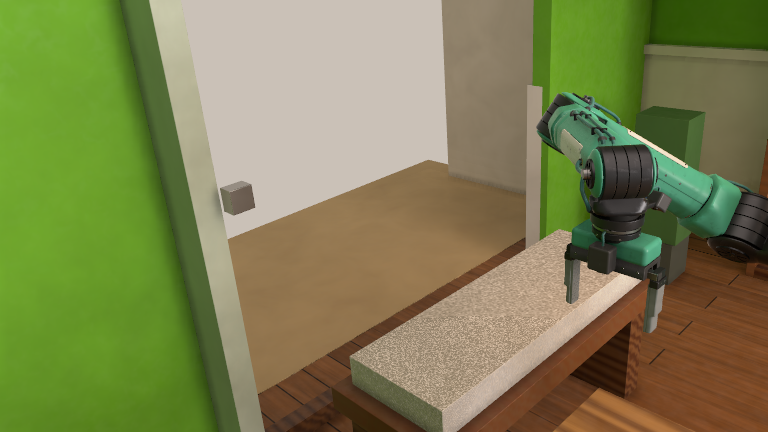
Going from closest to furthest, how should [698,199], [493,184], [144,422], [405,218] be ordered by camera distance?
[698,199] < [144,422] < [405,218] < [493,184]

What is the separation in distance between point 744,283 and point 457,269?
143.2cm

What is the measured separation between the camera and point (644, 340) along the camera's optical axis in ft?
9.16

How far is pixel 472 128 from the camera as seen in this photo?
458.6 centimetres

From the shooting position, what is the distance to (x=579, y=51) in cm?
313.2

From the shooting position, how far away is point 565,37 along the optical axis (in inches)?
118.79

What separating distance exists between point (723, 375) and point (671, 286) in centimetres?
71.1

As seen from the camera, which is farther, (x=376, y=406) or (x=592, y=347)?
(x=592, y=347)

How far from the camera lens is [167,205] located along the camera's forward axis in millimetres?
1811

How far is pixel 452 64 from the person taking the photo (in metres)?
4.53

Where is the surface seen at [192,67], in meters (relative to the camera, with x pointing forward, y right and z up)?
(1.589, -0.479, 0.372)

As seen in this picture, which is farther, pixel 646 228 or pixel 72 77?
pixel 646 228

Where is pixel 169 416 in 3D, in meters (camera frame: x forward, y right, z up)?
(1.987, -0.672, -0.628)

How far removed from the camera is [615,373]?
8.017 ft

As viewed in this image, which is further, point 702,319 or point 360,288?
point 360,288

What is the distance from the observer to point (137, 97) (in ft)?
5.52

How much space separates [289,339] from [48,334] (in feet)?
4.71

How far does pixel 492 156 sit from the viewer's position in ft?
14.88

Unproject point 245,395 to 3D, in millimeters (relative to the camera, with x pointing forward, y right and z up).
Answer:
(1959, -427, -554)

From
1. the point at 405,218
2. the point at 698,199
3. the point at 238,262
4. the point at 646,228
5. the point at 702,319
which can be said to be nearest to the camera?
the point at 698,199

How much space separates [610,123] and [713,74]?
265.9 cm

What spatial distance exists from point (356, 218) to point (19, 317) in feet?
9.14

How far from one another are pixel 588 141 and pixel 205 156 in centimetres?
108.4
